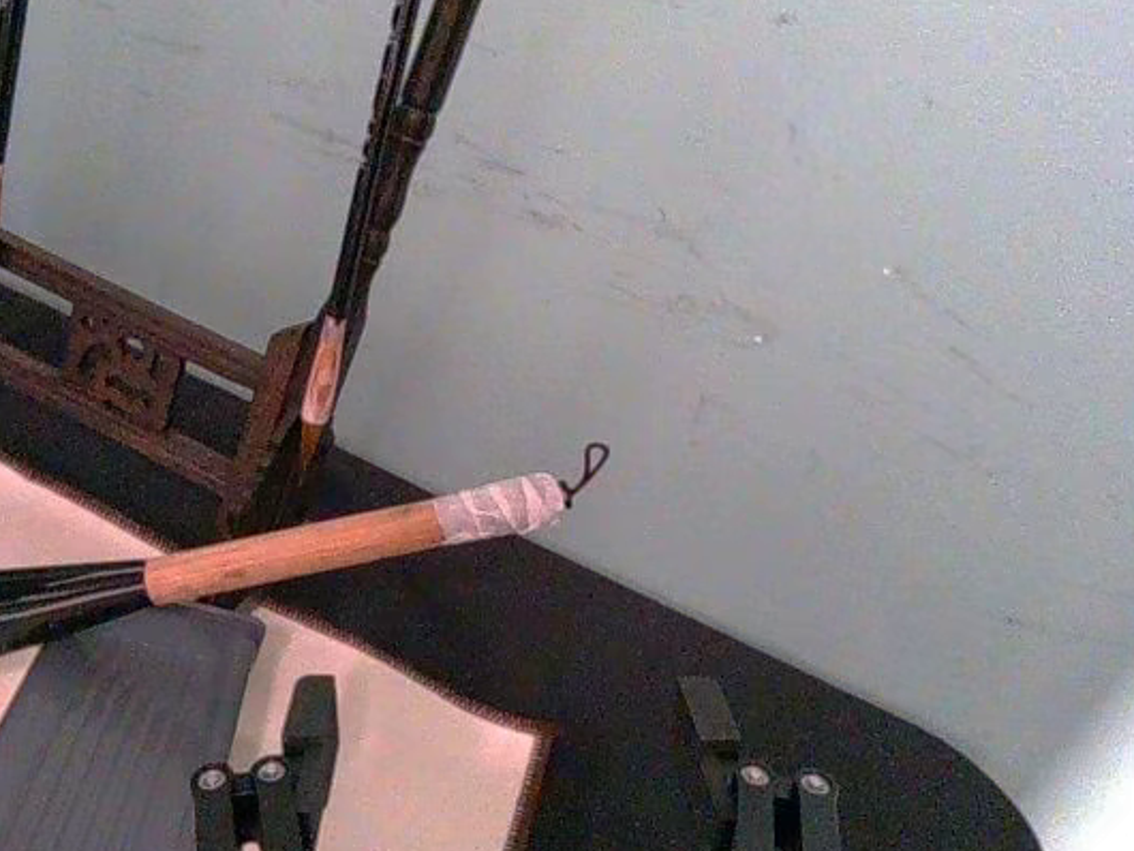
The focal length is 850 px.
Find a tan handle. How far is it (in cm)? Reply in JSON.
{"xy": [512, 505], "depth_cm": 22.1}
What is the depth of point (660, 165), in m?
0.397
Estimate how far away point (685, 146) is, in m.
0.391
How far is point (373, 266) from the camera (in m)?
0.279
